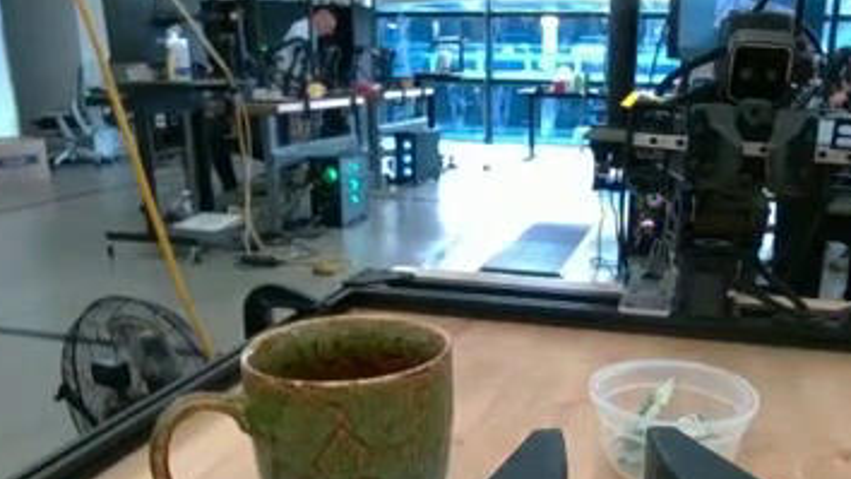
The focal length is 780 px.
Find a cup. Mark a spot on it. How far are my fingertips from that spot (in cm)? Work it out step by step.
Where the fingertips would meet: at (600, 452), depth ≈ 11.0 cm
Cup: at (342, 405), depth ≈ 34.3 cm
Forward = object depth - fingertip depth = 34.3 - 11.0 = 23.3 cm
Right of the fingertips ≈ -9.2 cm
Down from the fingertips ≈ 2.0 cm
Total distance = √(forward² + right² + down²) = √(23.3² + (-9.2)² + 2.0²) = 25.1 cm
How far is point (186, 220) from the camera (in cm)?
437.1
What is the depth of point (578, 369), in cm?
67.1
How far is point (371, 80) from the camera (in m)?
5.046
